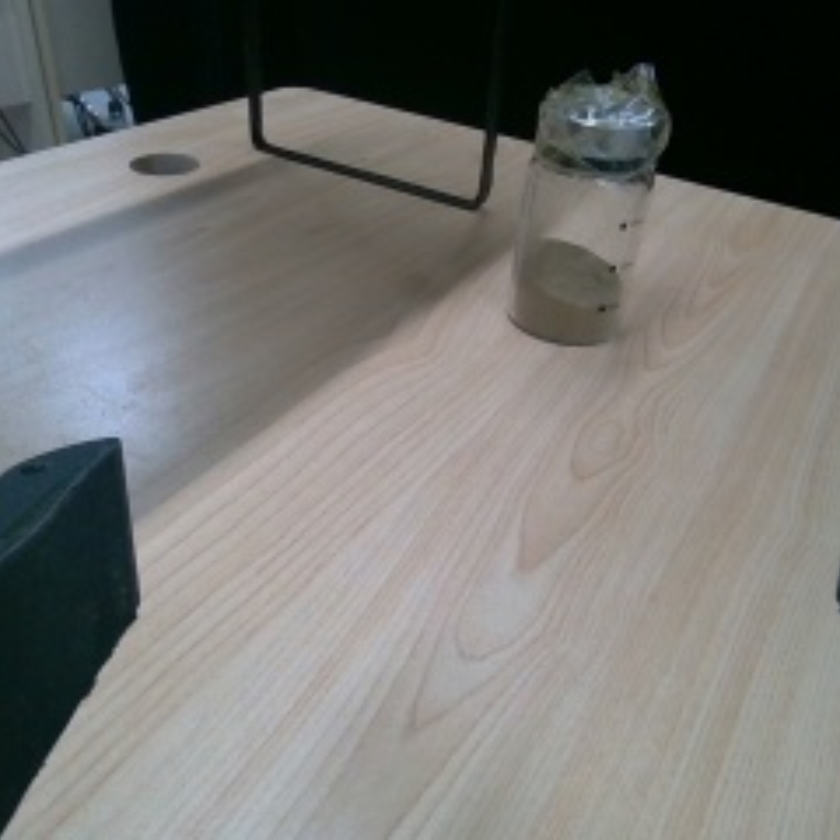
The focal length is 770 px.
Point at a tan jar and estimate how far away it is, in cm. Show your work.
Pixel: (589, 211)
Edge pixels: (558, 340), (615, 73)
Apparent size = √((615 − 558)² + (340 − 73)²) = 273 px
Actual size ≈ 16.4 cm
Depth = focal length × actual size ÷ apparent size = 770 × 16.4 ÷ 273 = 46.3 cm
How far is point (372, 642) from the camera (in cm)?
29.5
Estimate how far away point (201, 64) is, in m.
1.475
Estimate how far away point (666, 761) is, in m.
0.261
